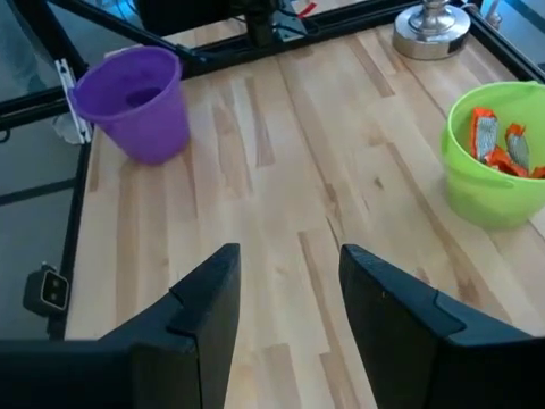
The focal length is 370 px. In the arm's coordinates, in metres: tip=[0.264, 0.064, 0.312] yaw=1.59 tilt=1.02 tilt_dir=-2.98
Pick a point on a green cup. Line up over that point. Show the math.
Green cup: pixel (495, 198)
Going straight down, the gripper lands: below the picture
Offset right in the picture ≈ 0.181 m
Offset up in the picture ≈ 0.189 m
Picture right, in the arm's axes = (cos(yaw), sin(yaw)) = (cos(1.59), sin(1.59)) = (-0.019, 1.000)
Picture up, in the arm's axes = (-sin(yaw), cos(yaw)) = (-1.000, -0.019)
Move = offset right × picture right + offset up × picture up = 0.181 × (-0.019, 1.000) + 0.189 × (-1.000, -0.019) = (-0.192, 0.177) m
New position = tip + move = (0.264, 0.064) + (-0.192, 0.177) = (0.072, 0.241) m
Length of the move = √((-0.192)² + 0.177²) = 0.261 m
Lined up to begin with (within 0.02 m)? 0.261 ≥ 0.02, so no
